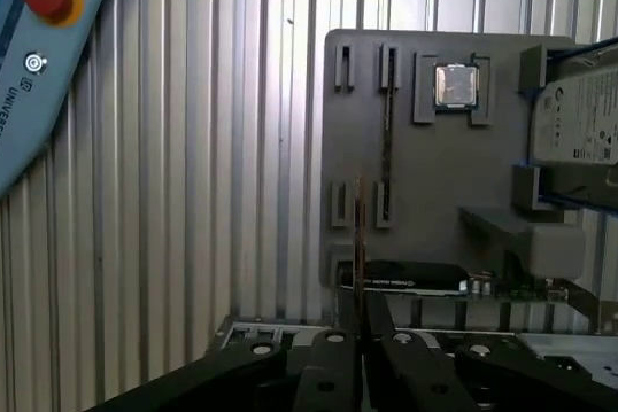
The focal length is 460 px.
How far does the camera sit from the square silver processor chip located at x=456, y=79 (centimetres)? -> 35.6 centimetres
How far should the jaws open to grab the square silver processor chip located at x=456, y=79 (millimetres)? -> 34 millimetres
